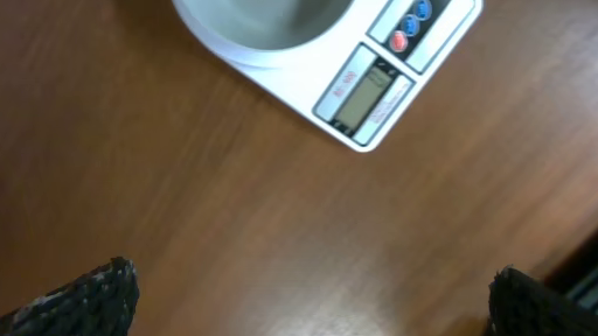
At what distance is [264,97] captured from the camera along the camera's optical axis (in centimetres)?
33.0

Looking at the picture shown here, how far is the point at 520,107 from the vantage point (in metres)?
0.31

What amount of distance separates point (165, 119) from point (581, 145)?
0.37 meters

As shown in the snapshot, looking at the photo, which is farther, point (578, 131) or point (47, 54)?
point (47, 54)

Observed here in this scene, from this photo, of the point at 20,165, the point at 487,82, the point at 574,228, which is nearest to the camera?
the point at 487,82

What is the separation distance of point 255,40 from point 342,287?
0.820ft

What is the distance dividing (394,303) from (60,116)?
36.4 cm

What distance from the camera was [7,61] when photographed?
34.7 cm

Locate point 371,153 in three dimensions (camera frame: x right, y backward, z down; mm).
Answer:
(65, -334, -13)

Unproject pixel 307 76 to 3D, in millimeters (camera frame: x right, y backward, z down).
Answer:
(7, -296, -72)

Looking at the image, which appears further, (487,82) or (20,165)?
(20,165)

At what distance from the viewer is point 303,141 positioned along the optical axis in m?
0.34

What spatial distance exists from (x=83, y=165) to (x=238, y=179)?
14.9cm

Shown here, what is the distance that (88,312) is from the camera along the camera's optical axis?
79 millimetres

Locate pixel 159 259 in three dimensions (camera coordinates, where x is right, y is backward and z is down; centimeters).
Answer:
(-13.9, -39.1, 9.1)

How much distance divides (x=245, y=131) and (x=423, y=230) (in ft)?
0.61

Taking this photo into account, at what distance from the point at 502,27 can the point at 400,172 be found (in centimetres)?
14.6

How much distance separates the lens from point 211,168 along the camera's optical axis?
1.164 feet

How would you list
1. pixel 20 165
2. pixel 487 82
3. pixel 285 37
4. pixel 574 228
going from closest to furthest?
pixel 285 37
pixel 487 82
pixel 574 228
pixel 20 165

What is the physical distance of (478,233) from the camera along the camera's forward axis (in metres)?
0.35

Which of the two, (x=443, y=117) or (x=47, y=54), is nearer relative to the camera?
(x=443, y=117)

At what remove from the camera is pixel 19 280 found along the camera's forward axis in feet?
1.37

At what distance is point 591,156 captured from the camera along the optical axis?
31.3 cm
